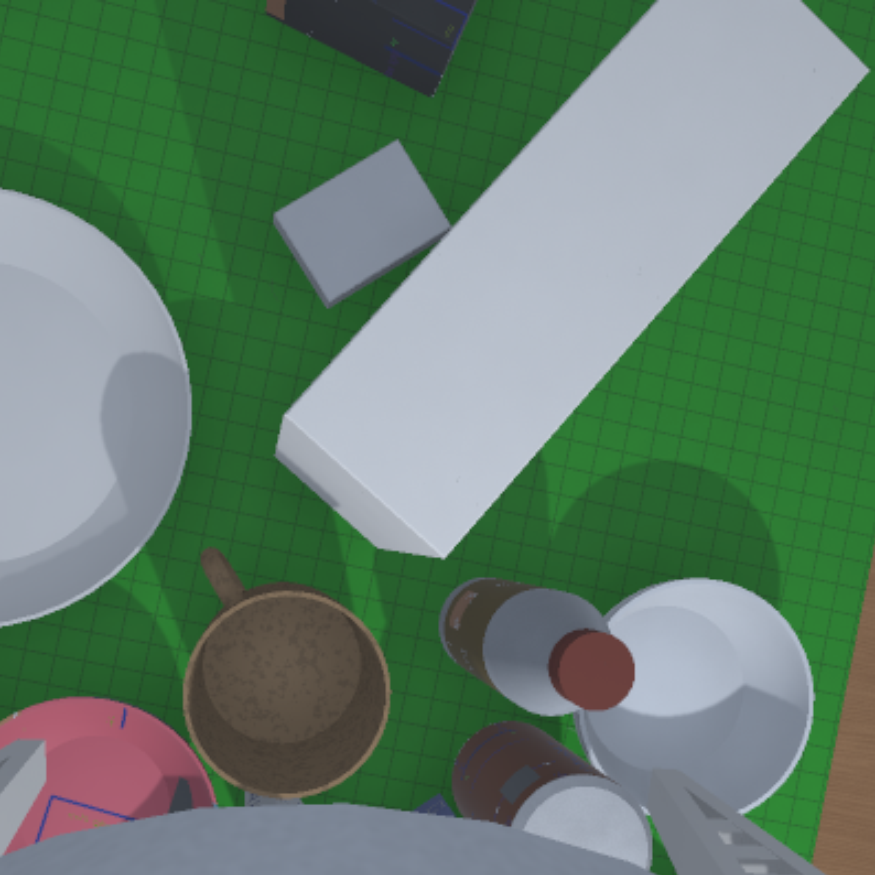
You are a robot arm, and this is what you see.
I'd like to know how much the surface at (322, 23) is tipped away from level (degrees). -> 90
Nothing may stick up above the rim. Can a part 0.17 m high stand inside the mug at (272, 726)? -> no
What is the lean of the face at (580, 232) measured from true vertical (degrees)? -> 90
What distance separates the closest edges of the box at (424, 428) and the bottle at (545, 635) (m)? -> 0.05
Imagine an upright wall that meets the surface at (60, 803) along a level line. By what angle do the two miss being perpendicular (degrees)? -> 0
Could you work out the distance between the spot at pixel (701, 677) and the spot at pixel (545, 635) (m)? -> 0.20
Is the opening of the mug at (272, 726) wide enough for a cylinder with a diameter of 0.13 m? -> no
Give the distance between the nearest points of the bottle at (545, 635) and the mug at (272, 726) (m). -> 0.04
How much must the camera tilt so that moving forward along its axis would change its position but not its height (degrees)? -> 77
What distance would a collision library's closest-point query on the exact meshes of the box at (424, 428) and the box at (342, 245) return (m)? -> 0.01
